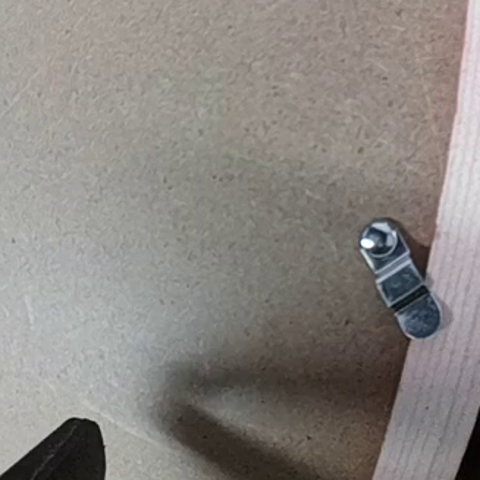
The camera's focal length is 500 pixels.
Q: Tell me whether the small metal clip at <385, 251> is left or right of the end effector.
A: I'm going with right.
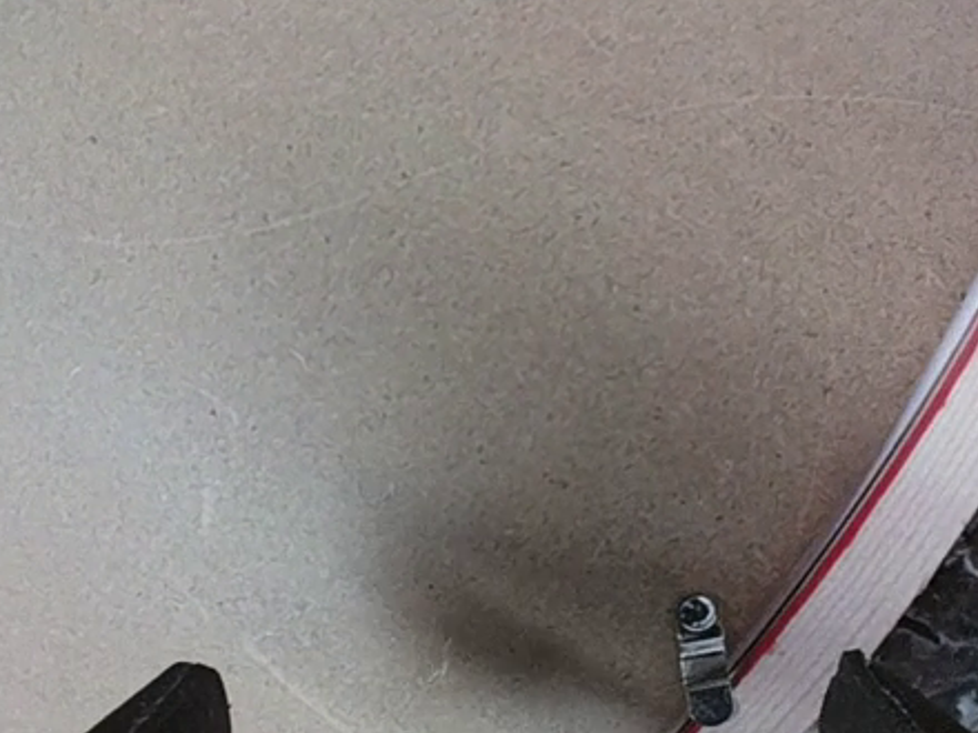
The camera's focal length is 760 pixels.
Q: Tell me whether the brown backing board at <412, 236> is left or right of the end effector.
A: I'm going with left.
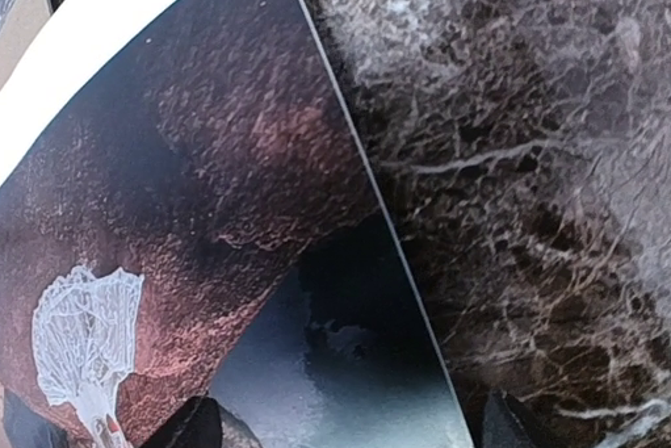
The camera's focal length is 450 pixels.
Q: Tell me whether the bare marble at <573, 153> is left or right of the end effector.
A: I'm going with right.
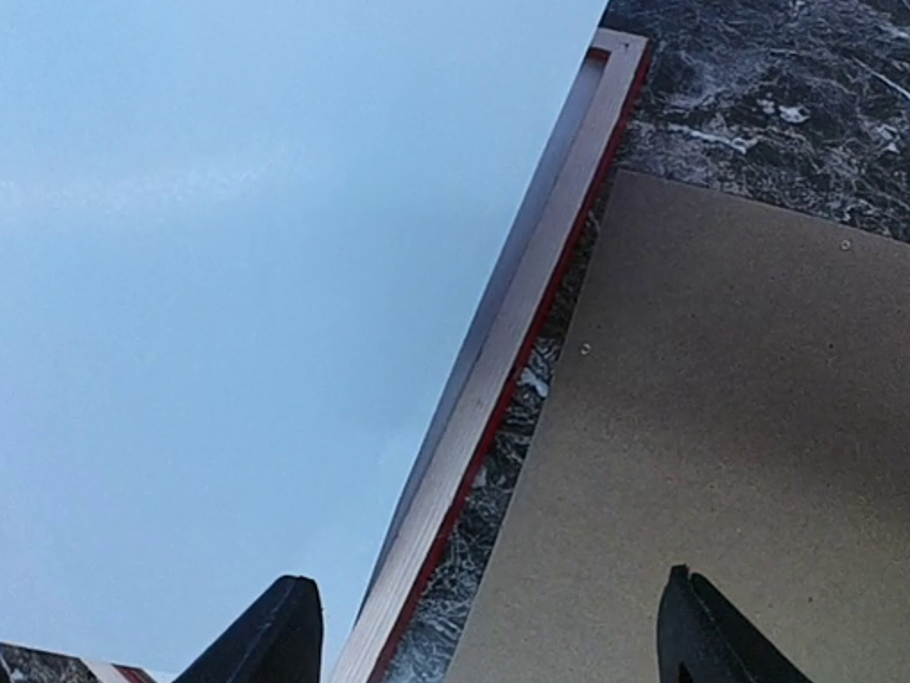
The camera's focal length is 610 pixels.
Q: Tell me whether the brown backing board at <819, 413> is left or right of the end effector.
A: I'm going with right.
